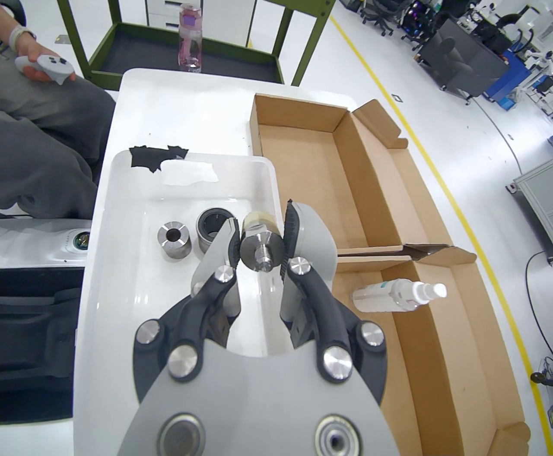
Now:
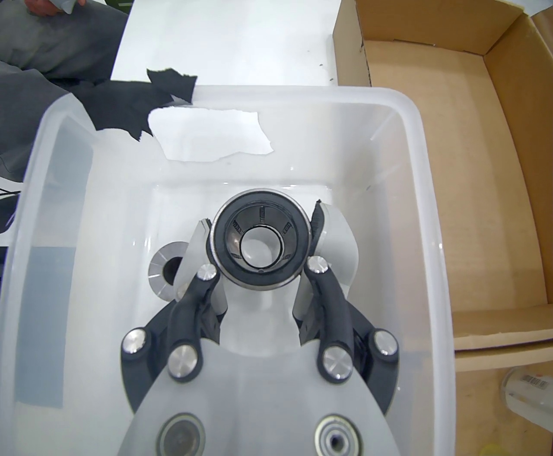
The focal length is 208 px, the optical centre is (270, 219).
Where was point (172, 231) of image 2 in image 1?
[159, 226]
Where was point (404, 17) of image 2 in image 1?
[285, 116]
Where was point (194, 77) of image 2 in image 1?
[187, 150]
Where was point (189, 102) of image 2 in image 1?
[183, 158]
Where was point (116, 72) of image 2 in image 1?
[113, 134]
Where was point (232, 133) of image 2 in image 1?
[199, 171]
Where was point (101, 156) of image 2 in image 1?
[129, 180]
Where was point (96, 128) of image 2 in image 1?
[131, 166]
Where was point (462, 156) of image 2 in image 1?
[318, 183]
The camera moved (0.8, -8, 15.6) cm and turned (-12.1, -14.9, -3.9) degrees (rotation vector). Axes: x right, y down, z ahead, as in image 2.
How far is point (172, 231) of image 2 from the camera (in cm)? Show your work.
Same point in image 1: (159, 226)
Lens distortion: small
Without the rotation = (159, 226) rotated by (12.1, 14.9, 3.9) degrees = (221, 178)
Disparity in y = 178 - 231 = -53 px
Pixels from centre = 178 - 219 = -41 px
Depth = (focal length * move down - pixels from centre * move ahead) / disparity = (208 * (-8) - (-41) * 15.6) / (-53) = (-1664 - (-639.6)) / (-53) = -1024.4 / (-53) = 19.3 cm
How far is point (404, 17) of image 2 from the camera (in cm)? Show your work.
Same point in image 1: (285, 116)
Lens distortion: too large to triangulate
Depth: about 20.8 cm
